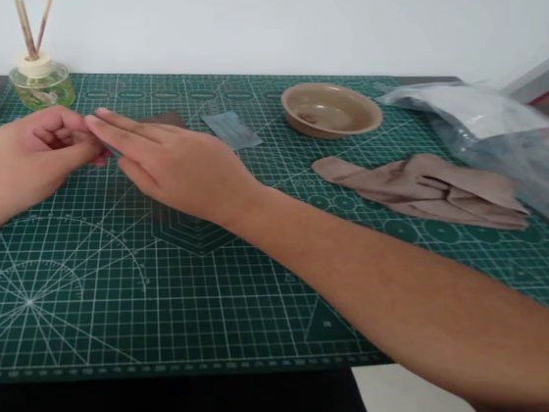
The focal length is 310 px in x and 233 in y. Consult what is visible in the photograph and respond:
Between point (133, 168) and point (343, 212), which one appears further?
point (343, 212)

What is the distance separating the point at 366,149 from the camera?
16.58 inches

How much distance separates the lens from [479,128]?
426mm

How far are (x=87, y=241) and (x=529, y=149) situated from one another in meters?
0.49

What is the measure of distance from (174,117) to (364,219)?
9.93 inches

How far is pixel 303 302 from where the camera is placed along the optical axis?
0.975ft

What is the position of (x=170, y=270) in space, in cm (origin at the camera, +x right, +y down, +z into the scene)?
(-8.7, 7.4, 26.9)

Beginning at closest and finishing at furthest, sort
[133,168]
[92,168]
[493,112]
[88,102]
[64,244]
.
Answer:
1. [133,168]
2. [64,244]
3. [92,168]
4. [88,102]
5. [493,112]

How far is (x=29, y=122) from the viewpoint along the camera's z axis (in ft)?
0.58

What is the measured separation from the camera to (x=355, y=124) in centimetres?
41.6

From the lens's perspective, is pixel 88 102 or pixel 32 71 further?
pixel 88 102

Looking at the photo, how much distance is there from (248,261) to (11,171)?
220 mm

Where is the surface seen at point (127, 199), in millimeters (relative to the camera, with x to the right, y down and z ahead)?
(-141, -3, 284)

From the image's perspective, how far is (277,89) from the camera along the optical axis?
445 millimetres

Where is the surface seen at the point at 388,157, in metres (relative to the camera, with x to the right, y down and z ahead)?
(0.126, -0.079, 0.420)

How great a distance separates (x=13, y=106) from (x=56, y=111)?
0.20 m

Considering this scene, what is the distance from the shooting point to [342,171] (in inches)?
14.97

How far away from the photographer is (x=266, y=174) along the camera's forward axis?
0.36m

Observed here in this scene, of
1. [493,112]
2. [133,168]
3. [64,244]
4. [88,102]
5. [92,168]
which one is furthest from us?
[493,112]

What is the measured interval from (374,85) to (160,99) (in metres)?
0.33

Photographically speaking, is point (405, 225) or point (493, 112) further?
point (493, 112)

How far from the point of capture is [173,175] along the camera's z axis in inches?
7.95

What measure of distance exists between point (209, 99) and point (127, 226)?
0.835 ft
